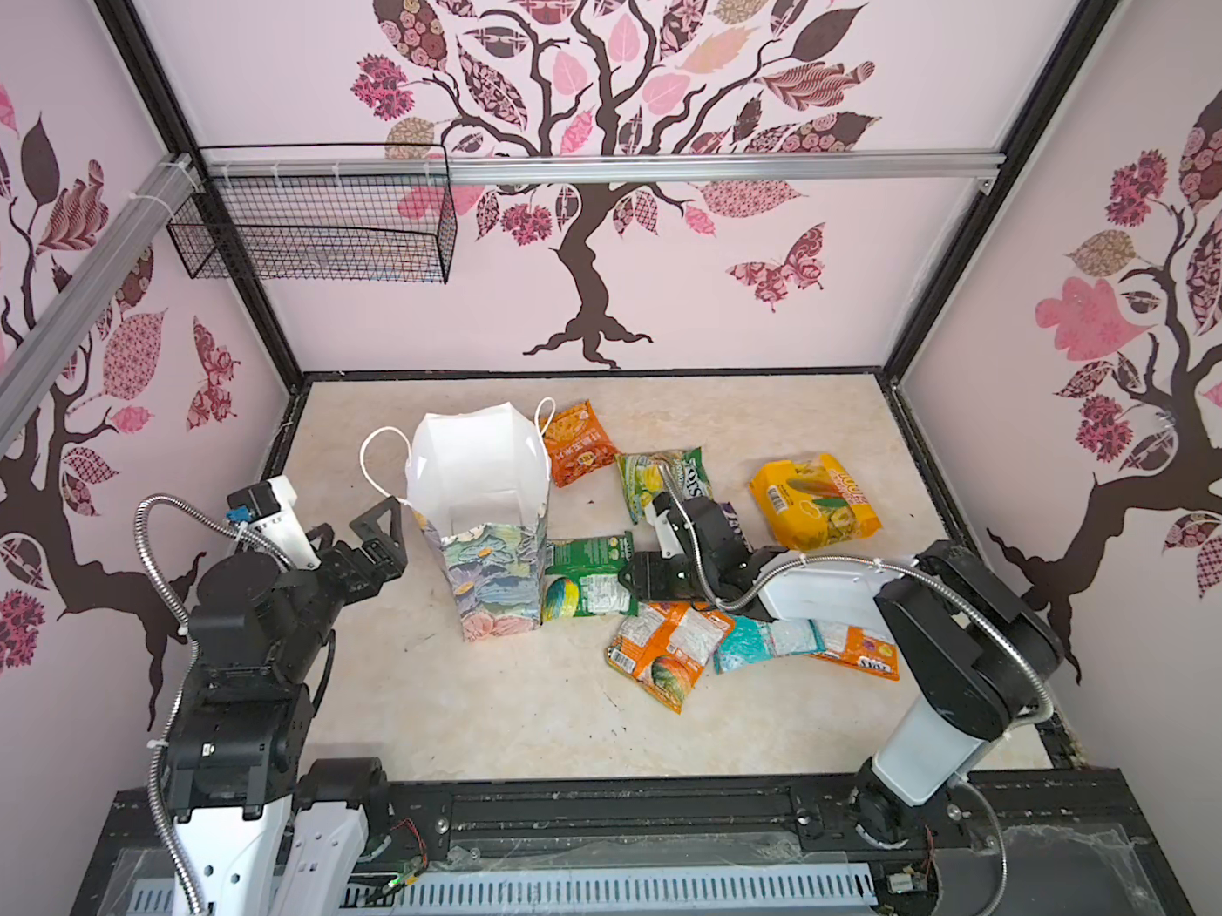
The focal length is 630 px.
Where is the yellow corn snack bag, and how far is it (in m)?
(806, 500), 0.986 m
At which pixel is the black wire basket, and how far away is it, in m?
(362, 227), 0.814 m
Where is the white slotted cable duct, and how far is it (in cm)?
(831, 880), 72.2 cm
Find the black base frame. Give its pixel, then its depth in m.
(1068, 848), 0.741 m
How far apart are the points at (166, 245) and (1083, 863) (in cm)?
135.7
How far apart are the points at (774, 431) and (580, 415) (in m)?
0.357
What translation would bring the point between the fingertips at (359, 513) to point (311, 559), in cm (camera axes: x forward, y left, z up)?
-10.0, 1.0, -2.9
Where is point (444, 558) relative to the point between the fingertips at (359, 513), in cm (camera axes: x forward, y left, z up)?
4.9, -8.0, -5.7
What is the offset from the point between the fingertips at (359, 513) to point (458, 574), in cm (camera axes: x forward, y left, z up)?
8.1, -9.1, -8.3
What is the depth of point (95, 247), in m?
0.745
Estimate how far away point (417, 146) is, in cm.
92.9
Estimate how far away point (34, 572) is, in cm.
66.4
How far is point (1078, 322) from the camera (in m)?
0.839
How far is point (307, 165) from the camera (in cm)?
92.1
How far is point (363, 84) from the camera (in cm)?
85.9
